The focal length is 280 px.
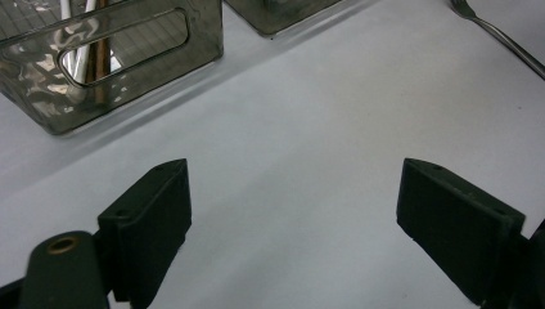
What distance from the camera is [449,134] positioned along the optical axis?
9.27 inches

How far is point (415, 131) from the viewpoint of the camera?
233 millimetres

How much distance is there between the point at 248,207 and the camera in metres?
0.190

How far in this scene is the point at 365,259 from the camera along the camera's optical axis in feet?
0.596

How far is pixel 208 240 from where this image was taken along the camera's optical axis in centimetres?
17.8

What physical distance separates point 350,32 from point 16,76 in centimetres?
26.9

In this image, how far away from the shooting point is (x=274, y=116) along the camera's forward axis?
0.227 meters

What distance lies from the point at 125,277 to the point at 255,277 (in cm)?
11.8

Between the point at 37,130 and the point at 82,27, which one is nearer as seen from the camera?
the point at 82,27

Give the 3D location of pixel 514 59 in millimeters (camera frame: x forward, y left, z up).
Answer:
(289, -253, 99)

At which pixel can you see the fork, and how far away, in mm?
[494, 30], 305 mm

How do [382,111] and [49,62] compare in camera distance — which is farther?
[382,111]

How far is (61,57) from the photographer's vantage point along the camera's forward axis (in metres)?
0.158

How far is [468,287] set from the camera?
0.231 feet

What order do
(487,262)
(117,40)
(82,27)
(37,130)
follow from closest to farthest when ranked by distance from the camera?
(487,262), (82,27), (37,130), (117,40)

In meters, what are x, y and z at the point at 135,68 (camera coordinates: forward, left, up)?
(0.197, 0.097, 0.061)

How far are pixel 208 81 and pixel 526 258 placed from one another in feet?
0.734

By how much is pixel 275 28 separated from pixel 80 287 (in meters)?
0.262
